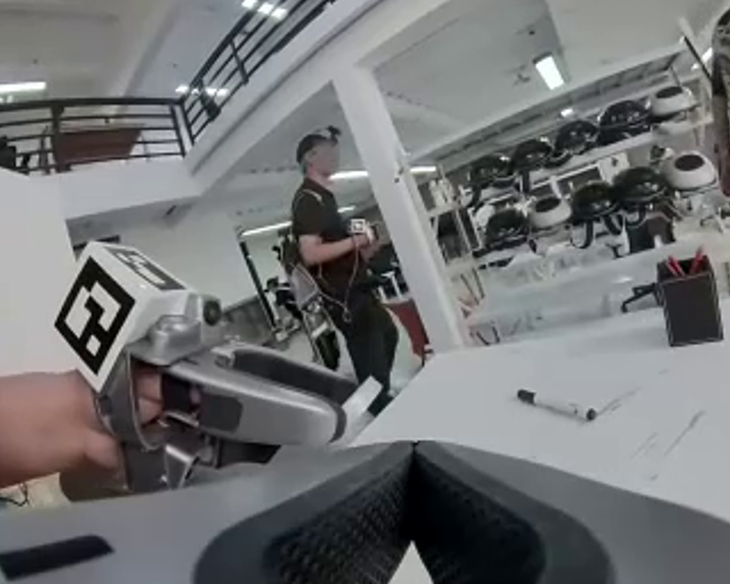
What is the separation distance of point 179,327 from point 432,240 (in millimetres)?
2344

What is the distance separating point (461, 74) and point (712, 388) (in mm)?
4091

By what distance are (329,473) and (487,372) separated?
0.64 m

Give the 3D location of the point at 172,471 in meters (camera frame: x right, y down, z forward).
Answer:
(-0.123, 0.110, 0.195)

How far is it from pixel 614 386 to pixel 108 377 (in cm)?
57.5

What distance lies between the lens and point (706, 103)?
3.904 feet

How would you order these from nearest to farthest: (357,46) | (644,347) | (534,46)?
(644,347) → (357,46) → (534,46)

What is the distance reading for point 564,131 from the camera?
179.2 cm

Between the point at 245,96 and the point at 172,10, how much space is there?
2705mm

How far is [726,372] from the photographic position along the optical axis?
11.92 inches

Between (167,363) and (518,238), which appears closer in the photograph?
(167,363)

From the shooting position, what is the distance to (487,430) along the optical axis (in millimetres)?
484

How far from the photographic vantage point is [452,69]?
3.25 metres

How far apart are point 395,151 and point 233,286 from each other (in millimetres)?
3789

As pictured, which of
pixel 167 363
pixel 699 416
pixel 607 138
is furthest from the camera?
pixel 607 138

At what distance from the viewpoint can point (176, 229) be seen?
4862mm

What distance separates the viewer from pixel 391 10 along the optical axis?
193.6cm

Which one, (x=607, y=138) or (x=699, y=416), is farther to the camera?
(x=607, y=138)

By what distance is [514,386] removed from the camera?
1.851ft

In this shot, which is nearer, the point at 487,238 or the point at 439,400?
the point at 439,400

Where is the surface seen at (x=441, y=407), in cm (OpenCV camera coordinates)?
(13.8, 21.6, 61.4)

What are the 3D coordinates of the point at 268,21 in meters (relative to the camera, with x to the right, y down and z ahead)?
(-1.053, -2.643, 2.891)

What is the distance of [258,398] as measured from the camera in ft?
0.61
